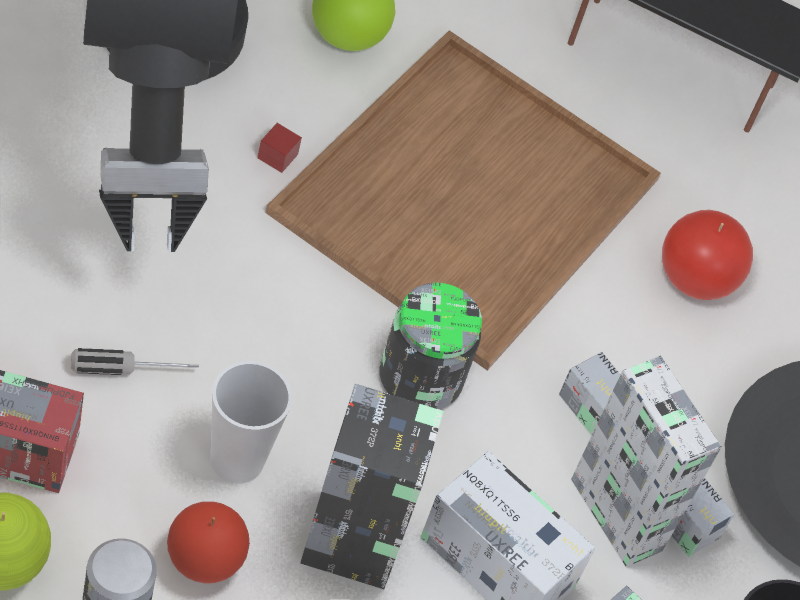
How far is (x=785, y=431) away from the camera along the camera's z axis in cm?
207.7

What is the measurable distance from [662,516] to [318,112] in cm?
54.7

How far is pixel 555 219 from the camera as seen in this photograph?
7.120 ft

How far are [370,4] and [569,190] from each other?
10.25 inches

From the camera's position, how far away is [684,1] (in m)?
2.21

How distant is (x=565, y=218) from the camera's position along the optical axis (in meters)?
2.17

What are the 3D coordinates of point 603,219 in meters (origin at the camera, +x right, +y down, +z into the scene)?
(0.193, -0.076, 2.180)

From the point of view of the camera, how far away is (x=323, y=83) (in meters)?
2.22

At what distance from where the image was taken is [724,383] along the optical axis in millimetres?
2101

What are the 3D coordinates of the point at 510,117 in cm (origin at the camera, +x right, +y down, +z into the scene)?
(10.7, -17.7, 223.1)

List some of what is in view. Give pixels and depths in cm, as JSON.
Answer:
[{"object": "cube", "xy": [279, 147], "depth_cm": 212.9}, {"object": "box", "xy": [644, 460], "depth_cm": 188.3}]

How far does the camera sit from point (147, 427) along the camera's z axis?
77.54 inches

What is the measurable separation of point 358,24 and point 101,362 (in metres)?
0.44

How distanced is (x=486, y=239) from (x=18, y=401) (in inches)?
19.41

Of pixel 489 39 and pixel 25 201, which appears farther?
pixel 489 39

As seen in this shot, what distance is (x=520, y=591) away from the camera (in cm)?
188.5

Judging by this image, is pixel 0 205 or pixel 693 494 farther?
pixel 0 205

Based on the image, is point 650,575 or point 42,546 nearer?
point 42,546
